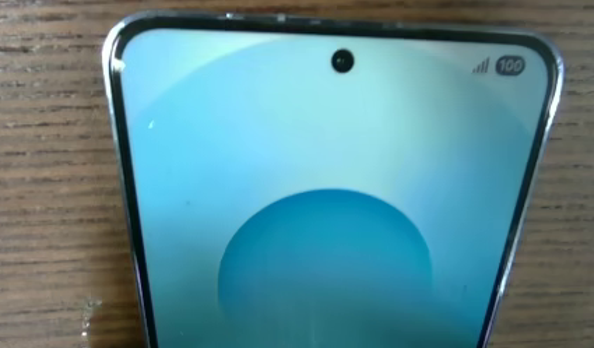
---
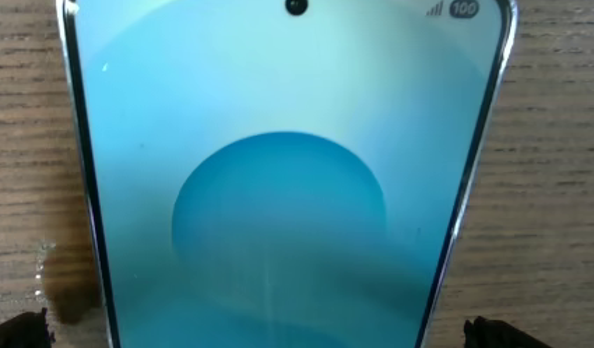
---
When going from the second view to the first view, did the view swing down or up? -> Up.
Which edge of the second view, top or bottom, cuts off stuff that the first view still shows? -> Top.
